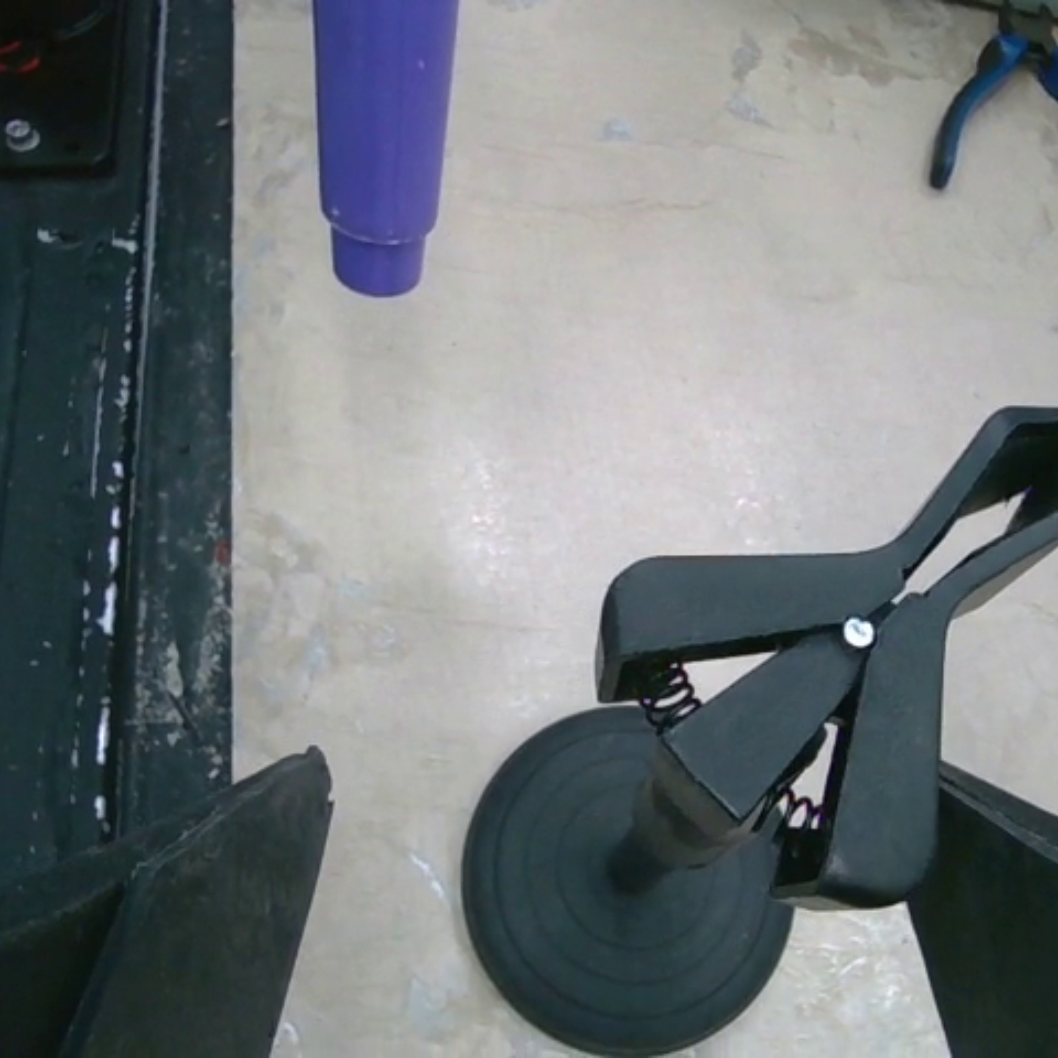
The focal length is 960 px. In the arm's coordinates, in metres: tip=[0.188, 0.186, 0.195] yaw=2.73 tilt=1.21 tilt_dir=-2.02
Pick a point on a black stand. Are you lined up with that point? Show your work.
Black stand: at (620, 876)
Spot straight below the gripper: (547, 904)
Gap right in the picture ~ 0.022 m
Gap up in the picture ~ 0.009 m
Picture right, in the arm's axes = (cos(yaw), sin(yaw)) = (cos(2.73), sin(2.73)) = (-0.916, 0.400)
Picture up, in the arm's axes = (-sin(yaw), cos(yaw)) = (-0.400, -0.916)
Move = gap right * picture right + gap up * picture up = 0.022 * (-0.916, 0.400) + 0.009 * (-0.400, -0.916) = (-0.024, 0.001) m
Goal = tip + move = (0.188, 0.186) + (-0.024, 0.001) = (0.164, 0.187) m
Distance to move = sqrt((-0.024)**2 + 0.001**2) = 0.024 m
Lined up (within 0.02 m)? 0.024 >= 0.02, so no
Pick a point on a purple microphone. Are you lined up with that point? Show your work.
Purple microphone: at (380, 104)
Spot straight below the gripper: (547, 904)
Gap right in the picture ~ -0.051 m
Gap up in the picture ~ 0.158 m
Picture right, in the arm's axes = (cos(yaw), sin(yaw)) = (cos(2.73), sin(2.73)) = (-0.916, 0.400)
Picture up, in the arm's axes = (-sin(yaw), cos(yaw)) = (-0.400, -0.916)
Move = gap right * picture right + gap up * picture up = -0.051 * (-0.916, 0.400) + 0.158 * (-0.400, -0.916) = (-0.016, -0.165) m
Goal = tip + move = (0.188, 0.186) + (-0.016, -0.165) = (0.172, 0.021) m
Distance to move = sqrt((-0.016)**2 + (-0.165)**2) = 0.166 m
Lined up (within 0.02 m)? 0.166 >= 0.02, so no
